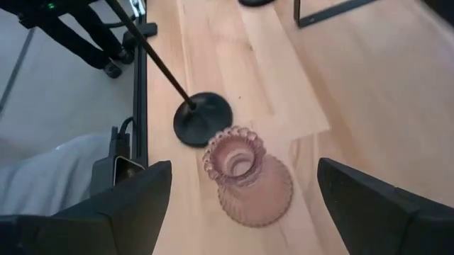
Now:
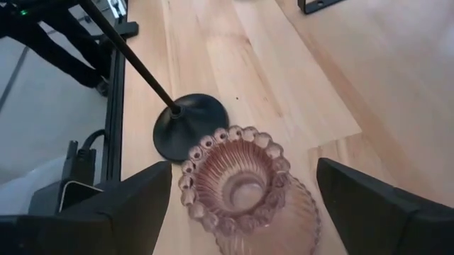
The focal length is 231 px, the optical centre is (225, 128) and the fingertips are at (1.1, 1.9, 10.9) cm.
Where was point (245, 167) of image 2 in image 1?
[241, 151]
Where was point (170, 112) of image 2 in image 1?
[188, 108]
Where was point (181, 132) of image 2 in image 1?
[197, 123]
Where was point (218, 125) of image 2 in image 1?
[224, 118]
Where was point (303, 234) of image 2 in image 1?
[279, 191]
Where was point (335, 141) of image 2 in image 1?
[311, 135]
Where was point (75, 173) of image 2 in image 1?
[118, 151]
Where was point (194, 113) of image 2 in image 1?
[207, 109]
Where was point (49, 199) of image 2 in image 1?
[106, 168]
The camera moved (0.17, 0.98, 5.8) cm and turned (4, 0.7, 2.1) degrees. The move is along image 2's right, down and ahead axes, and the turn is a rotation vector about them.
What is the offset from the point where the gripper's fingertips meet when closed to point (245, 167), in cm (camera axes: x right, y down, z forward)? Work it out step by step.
Same point in image 1: (241, 151)
Lens distortion: small
Without the rotation = (241, 151) rotated by (-4, -0.7, -2.1) degrees = (239, 167)
Shift in x = 239 - 245 = -6 px, too small to triangulate
Depth: about 10.7 cm
Right of the camera = (x - centre x) * depth / focal length = (245 - 225) * 10.7 / 231 = 0.9 cm
Down from the camera = (y - centre y) * depth / focal length = (167 - 128) * 10.7 / 231 = 1.8 cm
From the fingertips = (right, down, depth) - fingertips = (0.9, 1.8, 10.7) - (1.1, 1.9, 10.9) = (-0.2, -0.1, -0.2) cm
Between the fingers? yes
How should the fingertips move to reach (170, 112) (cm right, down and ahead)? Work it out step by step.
Same point in image 1: (188, 108)
Lens distortion: small
Without the rotation = (188, 108) rotated by (-4, -0.7, -2.1) degrees = (185, 126)
Shift in x = 185 - 170 = 15 px
Pixels from centre = 185 - 225 = -40 px
Depth = (focal length * move right - pixels from centre * move ahead) / shift = (231 * 0.17 - (-40) * 5.8) / 15 = (39.27 - (-232)) / 15 = 271.27 / 15 = 18.1 cm
Right of the camera = (x - centre x) * depth / focal length = (170 - 225) * 18.1 / 231 = -4.3 cm
Down from the camera = (y - centre y) * depth / focal length = (112 - 128) * 18.1 / 231 = -1.3 cm
From the fingertips = (right, down, depth) - fingertips = (-4.3, -1.3, 18.1) - (1.1, 1.9, 10.9) = (-5.4, -3.2, 7.2) cm
Between the fingers? no
